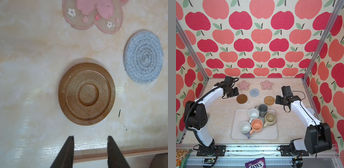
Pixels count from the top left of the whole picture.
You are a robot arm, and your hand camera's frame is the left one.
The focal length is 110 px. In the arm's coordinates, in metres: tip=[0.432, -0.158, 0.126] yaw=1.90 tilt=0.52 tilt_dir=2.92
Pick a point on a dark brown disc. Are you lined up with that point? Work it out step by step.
Dark brown disc: pixel (86, 94)
Spot straight below the gripper: (72, 107)
Offset right in the picture ≈ 0.028 m
Offset up in the picture ≈ 0.022 m
Picture right, in the arm's axes = (cos(yaw), sin(yaw)) = (cos(1.90), sin(1.90)) = (-0.323, 0.946)
Picture up, in the arm's axes = (-sin(yaw), cos(yaw)) = (-0.946, -0.323)
Move = offset right × picture right + offset up × picture up = 0.028 × (-0.323, 0.946) + 0.022 × (-0.946, -0.323) = (-0.030, 0.019) m
Target = tip + move = (0.432, -0.158) + (-0.030, 0.019) = (0.402, -0.139) m
Distance to move = √((-0.030)² + 0.019²) = 0.036 m
Lined up (within 0.02 m)? 0.036 ≥ 0.02, so no
